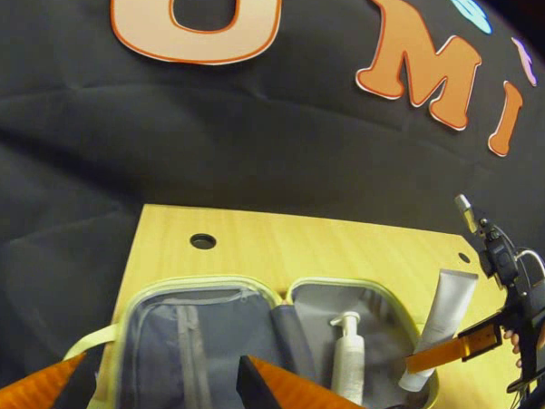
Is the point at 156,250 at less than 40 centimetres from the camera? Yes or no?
no
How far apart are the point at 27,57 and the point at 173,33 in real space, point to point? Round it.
28 centimetres
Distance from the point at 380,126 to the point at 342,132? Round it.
9 centimetres
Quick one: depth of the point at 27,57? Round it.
33 centimetres
